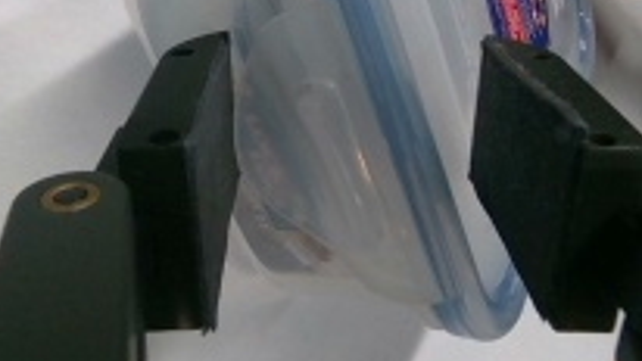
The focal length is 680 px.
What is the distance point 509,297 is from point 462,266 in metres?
0.019

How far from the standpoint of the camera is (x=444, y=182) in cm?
10.7

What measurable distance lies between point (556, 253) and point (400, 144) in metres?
0.028

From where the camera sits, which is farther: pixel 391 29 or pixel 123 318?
pixel 391 29

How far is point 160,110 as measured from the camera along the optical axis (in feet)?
0.276

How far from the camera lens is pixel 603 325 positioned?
0.086m

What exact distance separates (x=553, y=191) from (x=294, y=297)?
0.083 metres

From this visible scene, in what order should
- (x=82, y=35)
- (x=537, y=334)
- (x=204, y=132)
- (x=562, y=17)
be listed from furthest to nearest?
1. (x=537, y=334)
2. (x=562, y=17)
3. (x=82, y=35)
4. (x=204, y=132)

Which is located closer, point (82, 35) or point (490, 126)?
point (490, 126)

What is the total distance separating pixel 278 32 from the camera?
0.100 m

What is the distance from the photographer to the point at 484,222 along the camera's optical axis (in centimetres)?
11.9

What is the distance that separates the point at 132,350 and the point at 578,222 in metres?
0.051

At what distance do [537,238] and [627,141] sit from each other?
0.018 m

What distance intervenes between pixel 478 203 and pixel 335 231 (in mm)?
25

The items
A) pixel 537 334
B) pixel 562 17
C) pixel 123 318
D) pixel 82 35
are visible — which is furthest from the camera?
pixel 537 334

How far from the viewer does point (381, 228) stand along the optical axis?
4.27 inches

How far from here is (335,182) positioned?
109 millimetres

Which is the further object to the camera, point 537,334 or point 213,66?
point 537,334

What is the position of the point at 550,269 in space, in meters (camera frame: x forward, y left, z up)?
(0.084, -0.028, -0.011)

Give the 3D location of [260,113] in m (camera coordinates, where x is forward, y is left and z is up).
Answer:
(0.111, 0.010, 0.011)

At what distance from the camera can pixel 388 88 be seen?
0.319ft

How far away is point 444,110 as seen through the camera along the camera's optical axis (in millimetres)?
112

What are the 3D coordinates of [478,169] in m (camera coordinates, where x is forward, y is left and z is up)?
(0.106, -0.024, 0.002)
